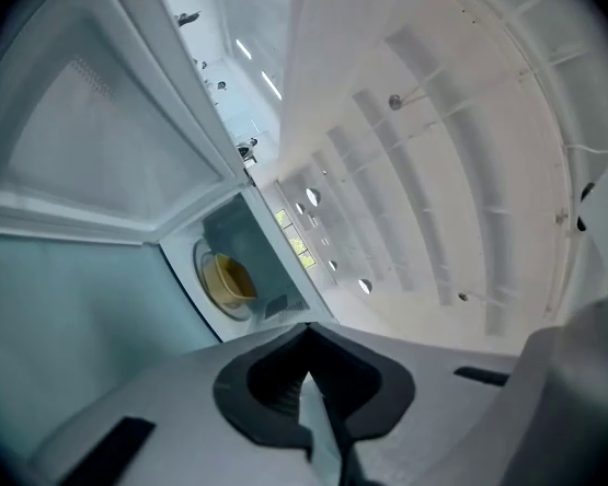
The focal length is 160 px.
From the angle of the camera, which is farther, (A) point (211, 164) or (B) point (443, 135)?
(B) point (443, 135)

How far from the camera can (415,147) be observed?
2.475m

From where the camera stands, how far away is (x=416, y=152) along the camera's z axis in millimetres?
2528

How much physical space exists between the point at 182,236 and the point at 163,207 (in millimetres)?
120

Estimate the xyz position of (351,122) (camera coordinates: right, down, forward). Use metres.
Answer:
(1.126, -2.902, 3.361)

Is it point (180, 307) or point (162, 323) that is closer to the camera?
point (162, 323)

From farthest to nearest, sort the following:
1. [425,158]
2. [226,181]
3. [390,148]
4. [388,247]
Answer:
[388,247] > [390,148] > [425,158] > [226,181]

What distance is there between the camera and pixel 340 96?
2.690m

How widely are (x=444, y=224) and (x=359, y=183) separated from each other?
245.8cm

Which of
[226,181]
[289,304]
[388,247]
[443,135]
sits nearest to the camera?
[226,181]

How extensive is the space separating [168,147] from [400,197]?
13.548 ft

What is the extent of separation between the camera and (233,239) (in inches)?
21.29

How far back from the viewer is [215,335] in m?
0.315

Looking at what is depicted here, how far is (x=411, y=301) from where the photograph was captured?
452.8 centimetres

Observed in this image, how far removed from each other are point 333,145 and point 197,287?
5.176m

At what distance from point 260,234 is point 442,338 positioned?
207.99 inches

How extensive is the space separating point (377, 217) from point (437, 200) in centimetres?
191.2

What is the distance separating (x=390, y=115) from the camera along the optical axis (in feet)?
8.058

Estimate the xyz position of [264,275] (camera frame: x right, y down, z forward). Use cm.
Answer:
(-13.7, 11.3, 56.0)

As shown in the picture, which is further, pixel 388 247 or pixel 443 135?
pixel 388 247

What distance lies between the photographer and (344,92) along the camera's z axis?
101.71 inches

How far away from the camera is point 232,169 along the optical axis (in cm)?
23.1

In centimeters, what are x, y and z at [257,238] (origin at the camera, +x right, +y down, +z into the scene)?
(-15.6, -1.7, 55.0)
